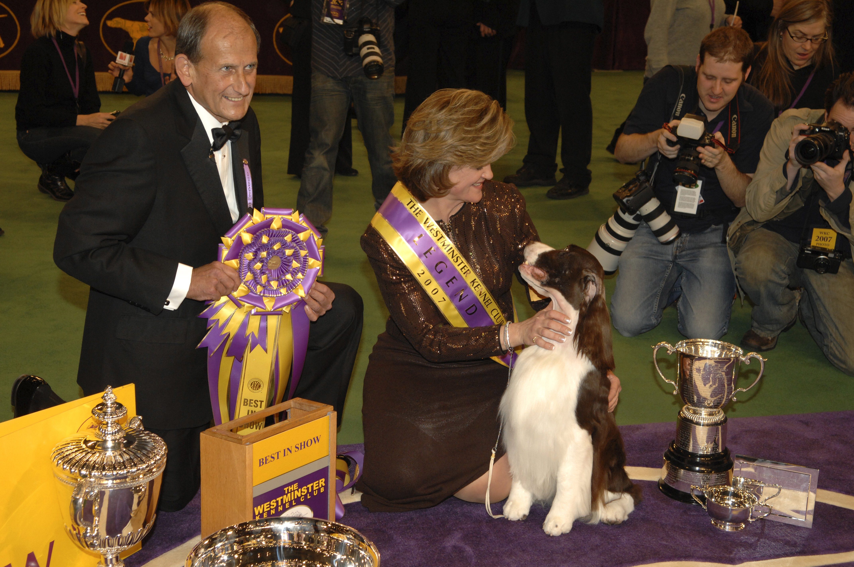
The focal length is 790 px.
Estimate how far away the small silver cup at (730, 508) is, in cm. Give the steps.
Edge pixels: (701, 506), (769, 506)
Actual size ~ 22.6 cm
Apparent size = 769 - 701 = 68 px
Depth = focal length * actual size / apparent size = 790 * 22.6 / 68 = 262.6 cm
